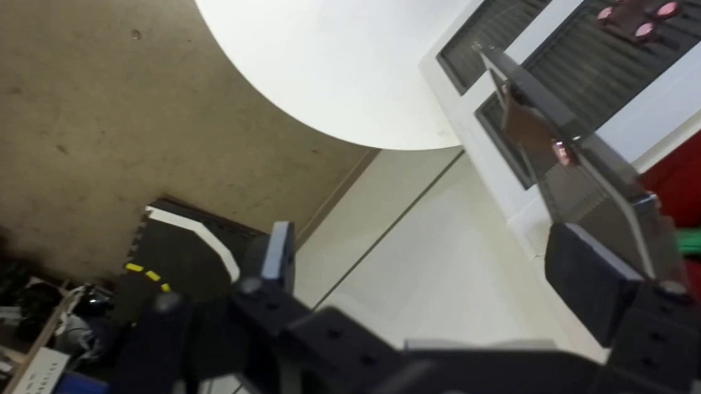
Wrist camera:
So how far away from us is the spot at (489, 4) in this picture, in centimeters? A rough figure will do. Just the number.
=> 79
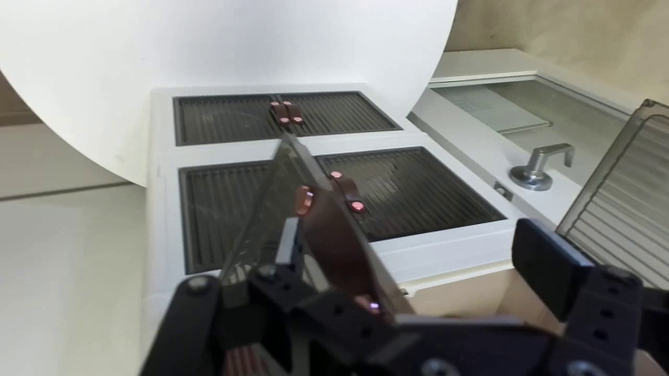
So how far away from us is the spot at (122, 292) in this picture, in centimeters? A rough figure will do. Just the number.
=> 72
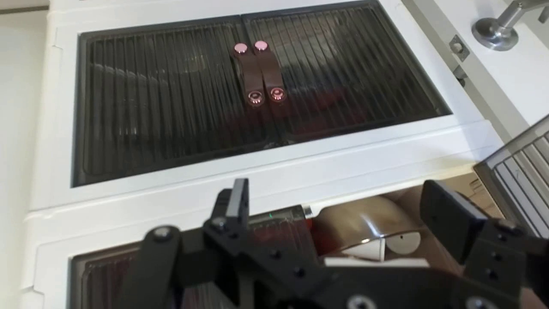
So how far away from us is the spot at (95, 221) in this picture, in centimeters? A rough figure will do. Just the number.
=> 27
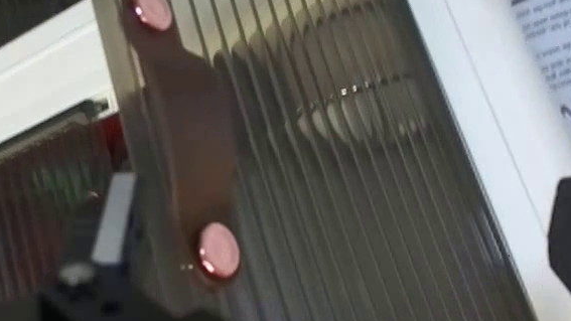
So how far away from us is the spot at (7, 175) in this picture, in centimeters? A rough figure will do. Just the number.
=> 47
